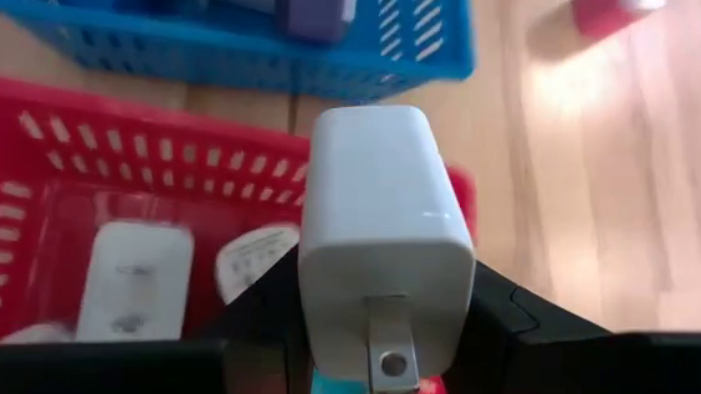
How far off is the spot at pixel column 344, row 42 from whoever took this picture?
Approx. 0.185 metres

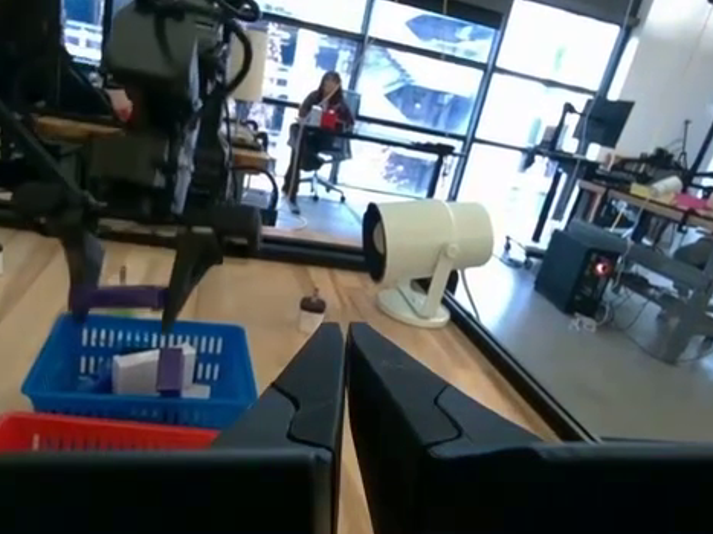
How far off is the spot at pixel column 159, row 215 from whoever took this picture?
Approx. 0.367 metres

